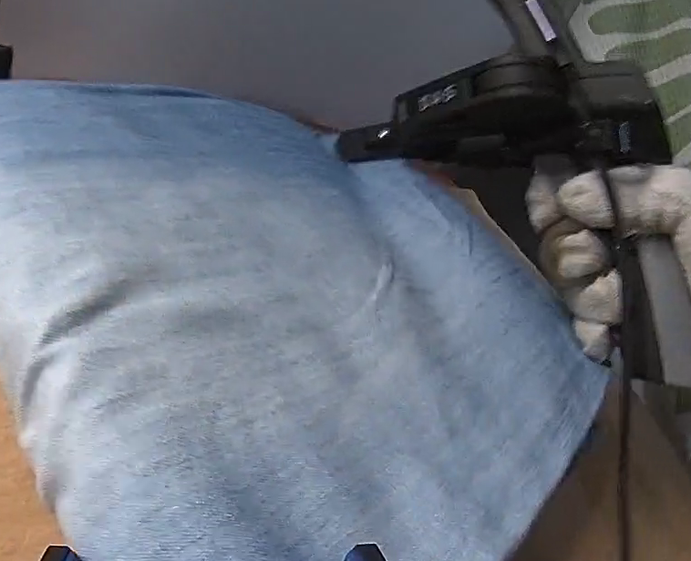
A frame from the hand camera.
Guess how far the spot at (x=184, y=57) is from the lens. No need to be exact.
Around 0.36 metres
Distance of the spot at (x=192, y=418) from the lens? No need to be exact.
Around 0.12 metres
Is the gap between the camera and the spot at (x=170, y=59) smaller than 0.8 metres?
Yes
